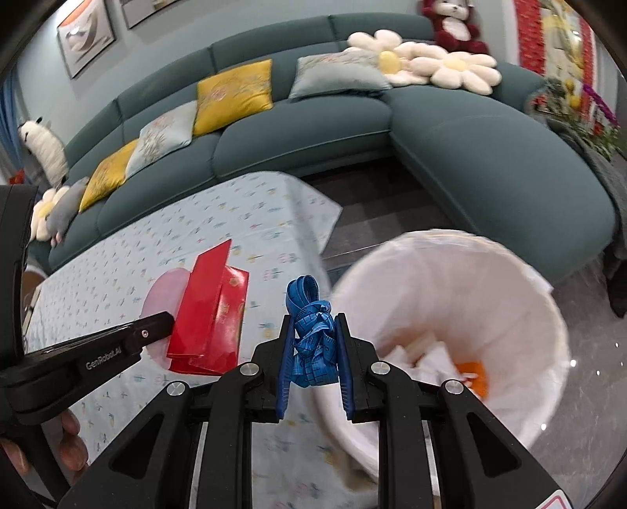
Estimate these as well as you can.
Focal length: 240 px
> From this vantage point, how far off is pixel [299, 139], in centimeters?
Approximately 78.2 centimeters.
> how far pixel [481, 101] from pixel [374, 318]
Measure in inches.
Roughly 41.0 inches.
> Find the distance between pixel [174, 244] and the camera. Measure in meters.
The depth is 0.375 meters.
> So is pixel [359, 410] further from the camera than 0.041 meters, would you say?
yes
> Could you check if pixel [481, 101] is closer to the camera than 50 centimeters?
no
